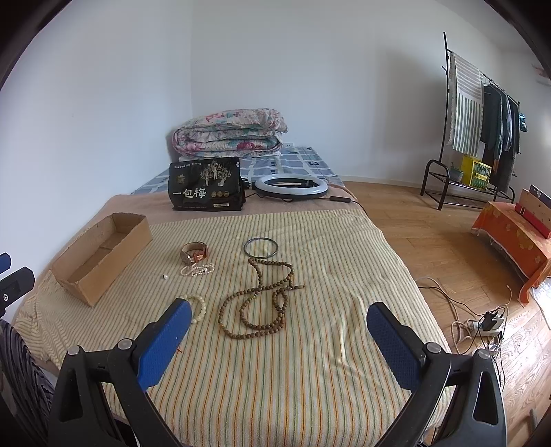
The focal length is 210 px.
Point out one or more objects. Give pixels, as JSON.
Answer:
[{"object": "long brown wooden bead necklace", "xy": [261, 302]}]

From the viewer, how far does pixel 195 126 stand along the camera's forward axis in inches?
43.70

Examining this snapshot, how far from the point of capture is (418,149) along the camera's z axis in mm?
1593

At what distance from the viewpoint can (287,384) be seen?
211 mm

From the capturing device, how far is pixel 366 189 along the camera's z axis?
1.68 m

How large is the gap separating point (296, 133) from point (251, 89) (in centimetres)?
53.7

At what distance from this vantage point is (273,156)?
1.28 meters

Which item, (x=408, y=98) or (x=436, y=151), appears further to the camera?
(x=436, y=151)

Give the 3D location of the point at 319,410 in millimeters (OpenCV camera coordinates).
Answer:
(47, 195, 181)

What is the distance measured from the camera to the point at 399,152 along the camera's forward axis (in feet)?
5.38

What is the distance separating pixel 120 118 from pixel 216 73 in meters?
1.04

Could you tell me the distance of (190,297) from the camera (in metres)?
0.33

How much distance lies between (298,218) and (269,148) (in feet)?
2.93

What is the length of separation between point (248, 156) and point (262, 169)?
33.8 cm

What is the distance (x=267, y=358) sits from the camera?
24.3cm

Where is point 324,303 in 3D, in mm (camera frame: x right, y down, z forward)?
(74, 100, 317)

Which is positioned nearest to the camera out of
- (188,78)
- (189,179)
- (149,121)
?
(189,179)

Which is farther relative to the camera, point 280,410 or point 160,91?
point 160,91
